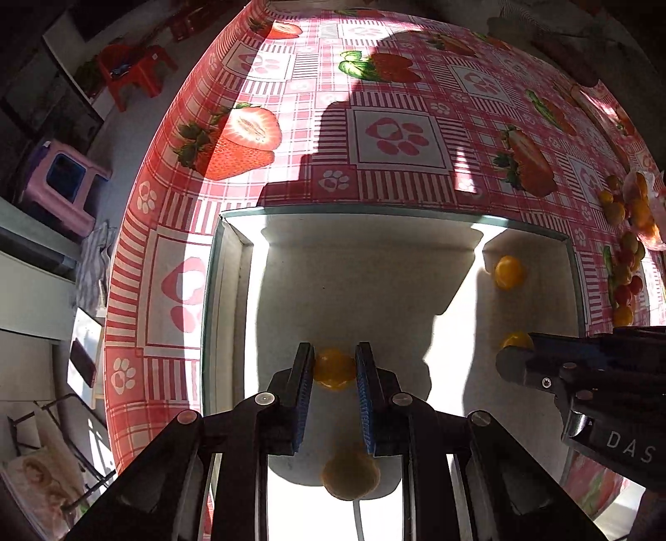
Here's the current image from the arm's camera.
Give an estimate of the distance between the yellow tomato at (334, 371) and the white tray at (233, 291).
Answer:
roughly 6.8 cm
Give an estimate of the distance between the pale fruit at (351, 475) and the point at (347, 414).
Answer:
roughly 3.4 cm
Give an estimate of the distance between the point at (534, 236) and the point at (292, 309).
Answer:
roughly 15.1 cm
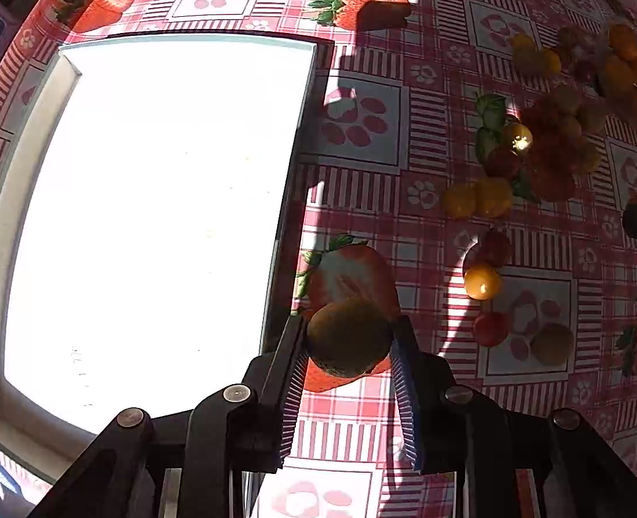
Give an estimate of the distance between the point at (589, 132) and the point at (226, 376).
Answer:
roughly 31.0 cm
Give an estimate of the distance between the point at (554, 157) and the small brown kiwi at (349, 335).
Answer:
roughly 21.4 cm
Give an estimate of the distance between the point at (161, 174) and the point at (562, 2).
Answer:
roughly 43.0 cm
